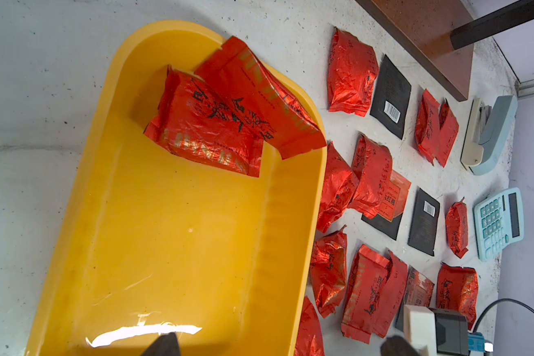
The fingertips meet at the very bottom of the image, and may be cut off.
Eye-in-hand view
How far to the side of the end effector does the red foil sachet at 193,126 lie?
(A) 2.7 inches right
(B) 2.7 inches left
B
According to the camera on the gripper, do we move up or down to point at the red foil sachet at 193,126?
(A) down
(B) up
B
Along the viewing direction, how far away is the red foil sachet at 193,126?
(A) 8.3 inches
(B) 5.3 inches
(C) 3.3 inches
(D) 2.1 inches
A
